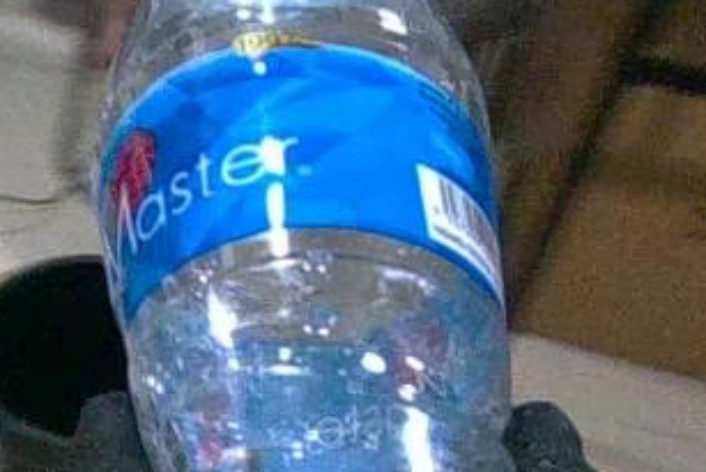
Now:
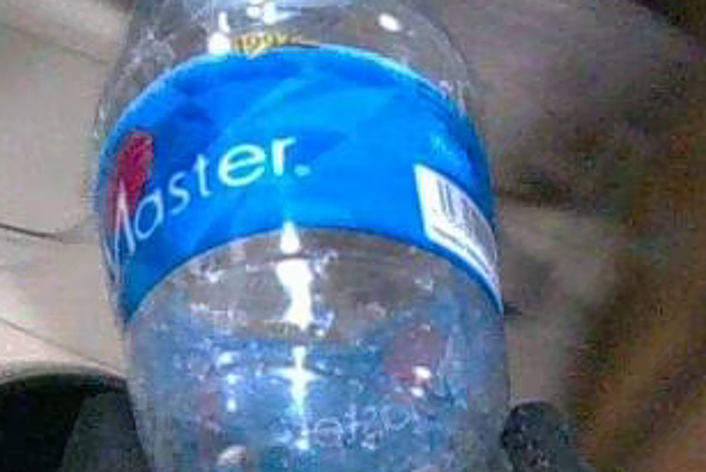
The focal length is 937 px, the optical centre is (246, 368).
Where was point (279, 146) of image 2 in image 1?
moved
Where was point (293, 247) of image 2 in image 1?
moved
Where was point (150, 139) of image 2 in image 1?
on the gripper
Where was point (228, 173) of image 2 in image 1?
moved
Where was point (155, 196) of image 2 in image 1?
on the gripper
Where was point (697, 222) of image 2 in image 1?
[553, 110]
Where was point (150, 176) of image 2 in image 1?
on the gripper
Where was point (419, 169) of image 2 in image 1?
on the gripper
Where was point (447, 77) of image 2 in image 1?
on the gripper
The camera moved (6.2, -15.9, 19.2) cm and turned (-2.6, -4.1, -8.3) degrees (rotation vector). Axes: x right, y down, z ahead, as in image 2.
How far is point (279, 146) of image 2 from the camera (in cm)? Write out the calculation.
Same point in image 1: it moved, so can't triangulate
Depth ≈ 8.9 cm
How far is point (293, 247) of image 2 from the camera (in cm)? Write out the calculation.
Same point in image 1: it moved, so can't triangulate
Depth ≈ 8.5 cm
